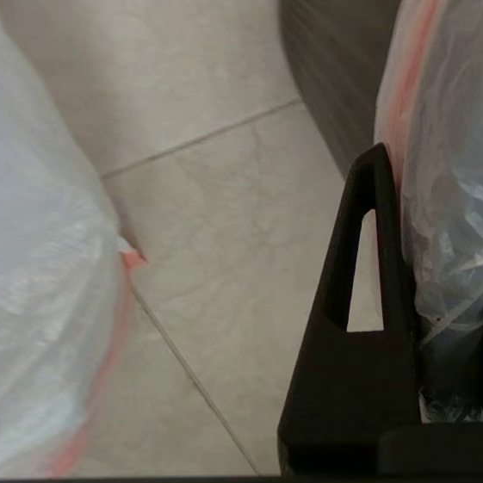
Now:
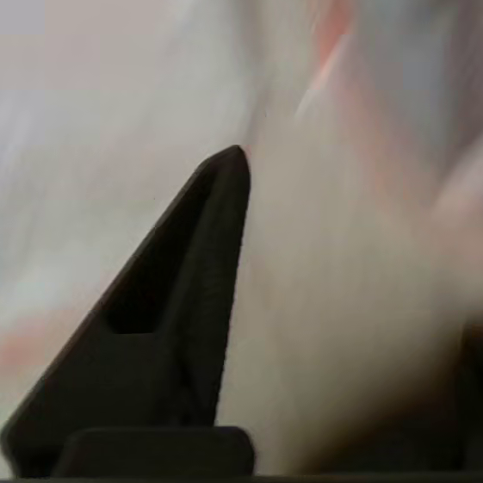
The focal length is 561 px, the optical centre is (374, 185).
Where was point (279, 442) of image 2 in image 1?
out of view
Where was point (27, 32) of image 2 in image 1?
out of view
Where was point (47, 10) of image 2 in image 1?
out of view
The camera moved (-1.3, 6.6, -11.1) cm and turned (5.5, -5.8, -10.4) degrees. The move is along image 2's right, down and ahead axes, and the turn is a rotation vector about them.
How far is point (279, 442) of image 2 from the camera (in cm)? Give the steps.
In image 1: out of view, so can't triangulate
Depth by eye ≈ 58.5 cm
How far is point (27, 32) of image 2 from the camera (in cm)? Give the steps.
In image 1: out of view, so can't triangulate
Depth by eye ≈ 33.5 cm
